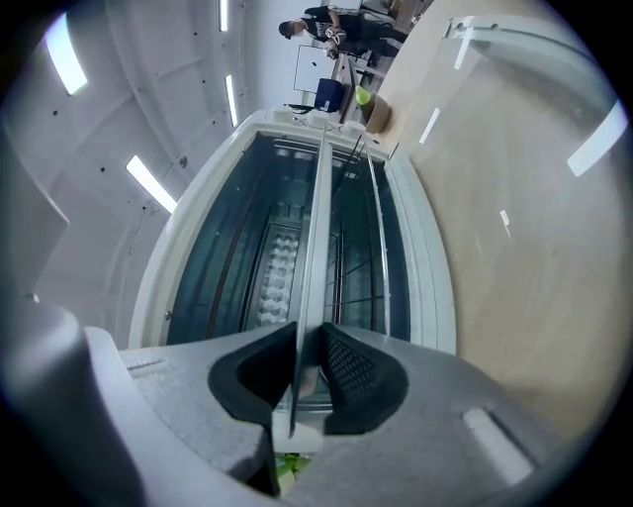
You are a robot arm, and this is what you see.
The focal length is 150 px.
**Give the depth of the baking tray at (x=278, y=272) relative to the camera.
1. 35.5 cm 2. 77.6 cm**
1.

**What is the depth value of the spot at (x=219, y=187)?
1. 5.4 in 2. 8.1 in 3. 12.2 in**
1.

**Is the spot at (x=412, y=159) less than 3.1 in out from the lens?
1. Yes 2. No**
2.

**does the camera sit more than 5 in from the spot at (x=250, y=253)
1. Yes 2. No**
1.

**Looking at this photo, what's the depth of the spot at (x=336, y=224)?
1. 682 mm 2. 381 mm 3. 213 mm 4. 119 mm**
2.

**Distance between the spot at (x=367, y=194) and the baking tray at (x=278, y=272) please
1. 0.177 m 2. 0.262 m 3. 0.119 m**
2.

